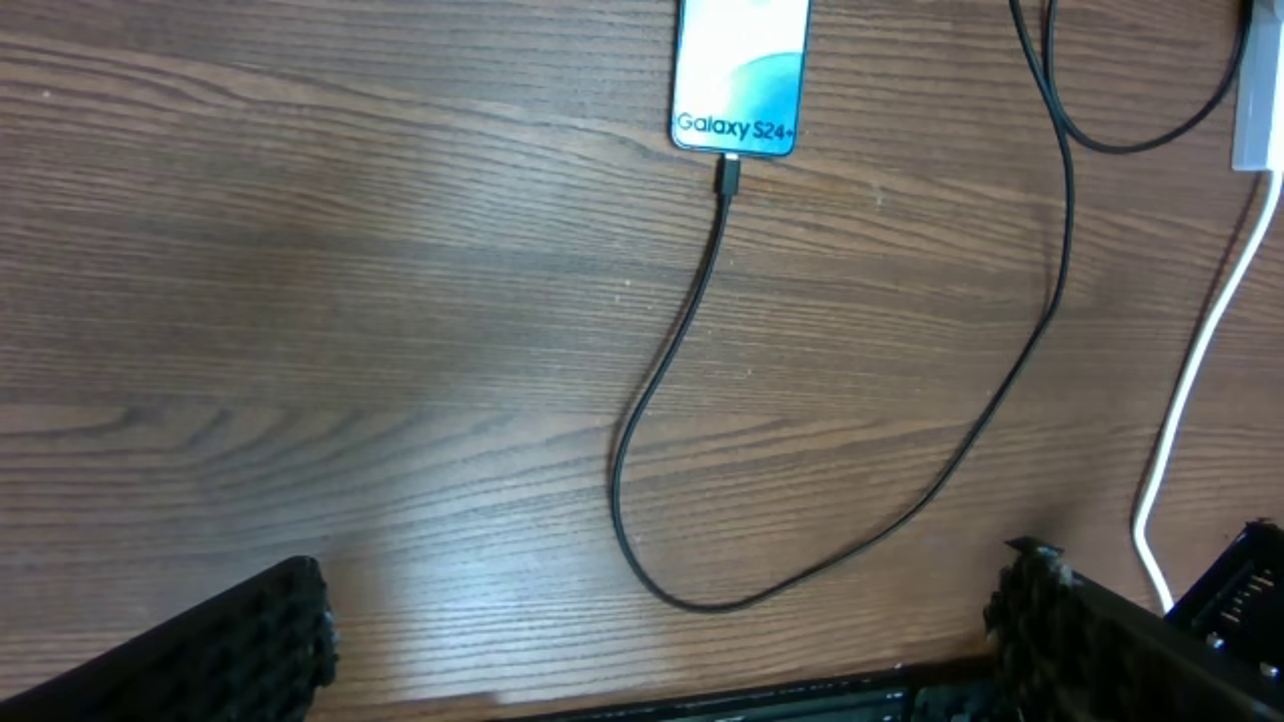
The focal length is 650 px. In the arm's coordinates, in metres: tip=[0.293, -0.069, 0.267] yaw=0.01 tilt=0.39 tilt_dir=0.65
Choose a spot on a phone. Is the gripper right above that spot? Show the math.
Phone: at (743, 37)
Spot straight below the gripper: (480, 312)
Error right in the picture ≈ 0.143 m
Error up in the picture ≈ 0.147 m
Picture right, in the arm's axes = (cos(yaw), sin(yaw)) = (cos(0.01), sin(0.01)) = (1.000, 0.010)
Picture up, in the arm's axes = (-sin(yaw), cos(yaw)) = (-0.010, 1.000)
Move = error right · picture right + error up · picture up = 0.143 · (1.000, 0.010) + 0.147 · (-0.010, 1.000) = (0.142, 0.148) m
Target = tip + move = (0.293, -0.069) + (0.142, 0.148) = (0.435, 0.079) m
Distance to move = √(0.142² + 0.148²) = 0.205 m
Lined up (within 0.02 m)? 0.205 ≥ 0.02, so no
